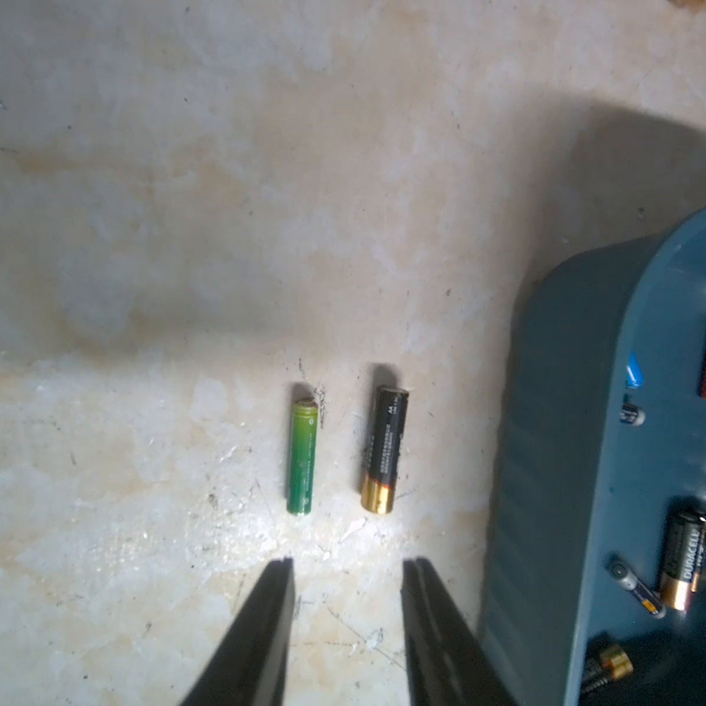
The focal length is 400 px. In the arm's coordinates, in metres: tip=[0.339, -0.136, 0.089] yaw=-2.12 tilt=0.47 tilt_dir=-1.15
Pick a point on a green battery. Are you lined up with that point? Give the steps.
Green battery: pixel (303, 420)
Going straight down, the gripper lands at: (313, 474)
Offset right in the picture ≈ -0.004 m
Offset up in the picture ≈ 0.021 m
Picture right, in the arm's axes = (cos(yaw), sin(yaw)) = (cos(-2.12), sin(-2.12)) = (-0.522, -0.853)
Picture up, in the arm's axes = (-sin(yaw), cos(yaw)) = (0.853, -0.522)
Move = offset right · picture right + offset up · picture up = -0.004 · (-0.522, -0.853) + 0.021 · (0.853, -0.522) = (0.020, -0.008) m
Target = tip + move = (0.339, -0.136) + (0.020, -0.008) = (0.359, -0.144) m
Distance to move = √(0.020² + (-0.008)²) = 0.022 m
Lined up (within 0.02 m)? 0.022 ≥ 0.02, so no
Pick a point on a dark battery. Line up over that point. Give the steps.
Dark battery: pixel (390, 410)
Going straight down, the gripper lands at: (313, 474)
Offset right in the picture ≈ 0.030 m
Offset up in the picture ≈ 0.023 m
Picture right, in the arm's axes = (cos(yaw), sin(yaw)) = (cos(-2.12), sin(-2.12)) = (-0.522, -0.853)
Picture up, in the arm's axes = (-sin(yaw), cos(yaw)) = (0.853, -0.522)
Move = offset right · picture right + offset up · picture up = 0.030 · (-0.522, -0.853) + 0.023 · (0.853, -0.522) = (0.004, -0.038) m
Target = tip + move = (0.339, -0.136) + (0.004, -0.038) = (0.343, -0.174) m
Distance to move = √(0.004² + (-0.038)²) = 0.038 m
Lined up before moving (within 0.02 m)? 0.038 ≥ 0.02, so no
